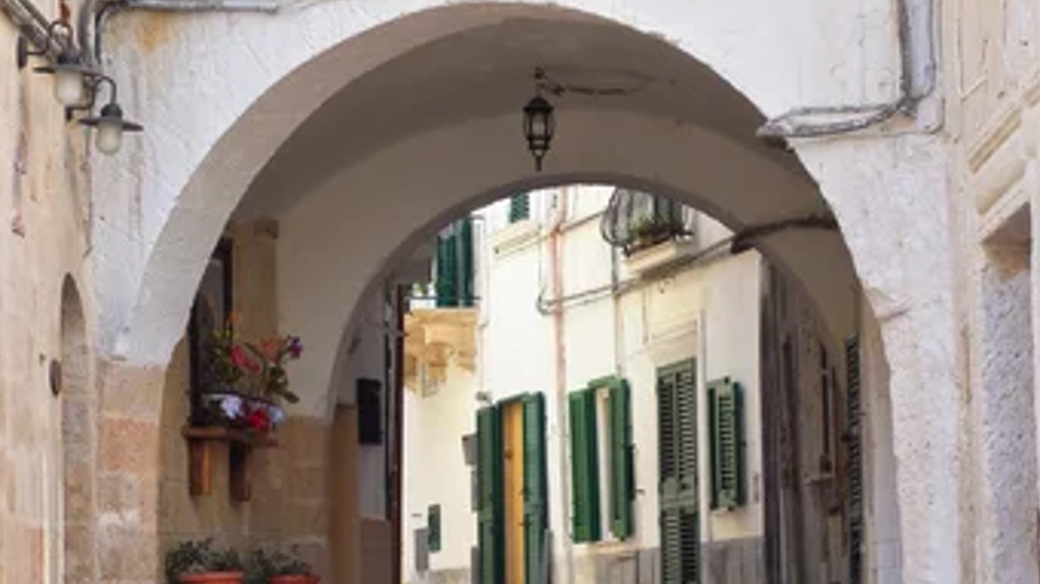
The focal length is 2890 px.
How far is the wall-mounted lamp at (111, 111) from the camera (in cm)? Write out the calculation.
Endpoints: (95, 76), (136, 134)
Physical size: about 30.3 cm
Apparent size = sqrt((136 - 95)^2 + (134 - 76)^2) = 71 px
Distance = focal length * physical size / apparent size = 2890 * 30.3 / 71 = 1233.3 cm
